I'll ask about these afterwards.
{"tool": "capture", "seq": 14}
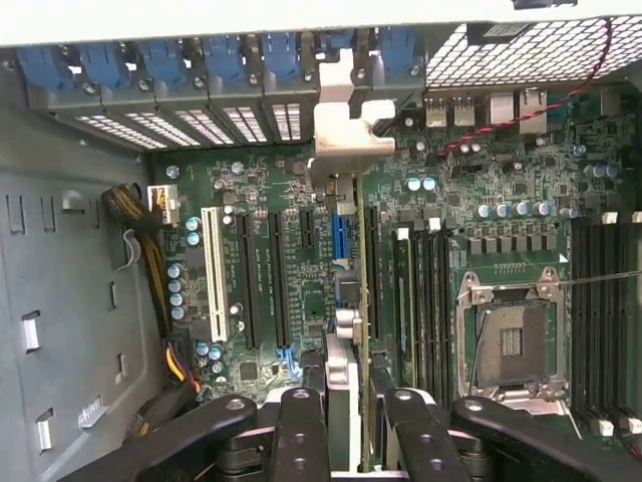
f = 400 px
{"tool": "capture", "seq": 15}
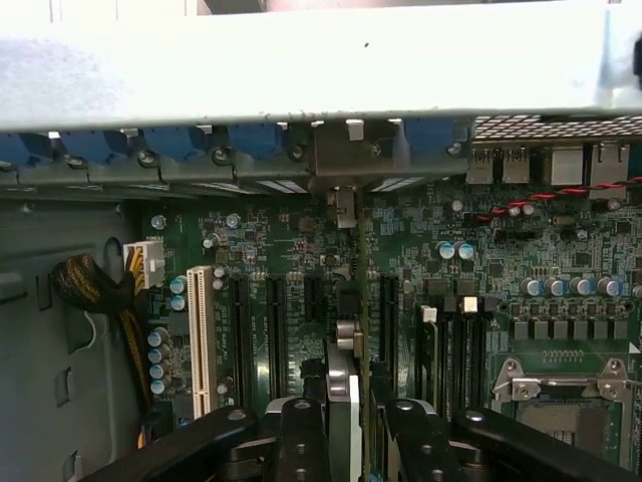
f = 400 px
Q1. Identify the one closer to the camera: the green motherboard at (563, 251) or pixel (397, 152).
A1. pixel (397, 152)

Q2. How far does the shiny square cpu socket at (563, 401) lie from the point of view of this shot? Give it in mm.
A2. around 215 millimetres

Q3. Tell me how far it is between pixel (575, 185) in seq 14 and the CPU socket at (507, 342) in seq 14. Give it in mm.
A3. around 117 millimetres

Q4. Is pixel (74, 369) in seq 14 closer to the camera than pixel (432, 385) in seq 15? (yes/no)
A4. yes

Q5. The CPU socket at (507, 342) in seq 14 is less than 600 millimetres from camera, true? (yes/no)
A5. yes

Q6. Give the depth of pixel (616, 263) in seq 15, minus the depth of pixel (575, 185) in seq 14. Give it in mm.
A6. -57 millimetres

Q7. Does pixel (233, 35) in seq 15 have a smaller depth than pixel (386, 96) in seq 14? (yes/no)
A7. yes

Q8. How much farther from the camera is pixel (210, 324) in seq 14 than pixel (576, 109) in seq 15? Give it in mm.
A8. 198 millimetres

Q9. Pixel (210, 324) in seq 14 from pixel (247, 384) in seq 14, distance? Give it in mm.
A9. around 49 millimetres

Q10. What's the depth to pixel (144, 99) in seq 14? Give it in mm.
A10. around 147 millimetres

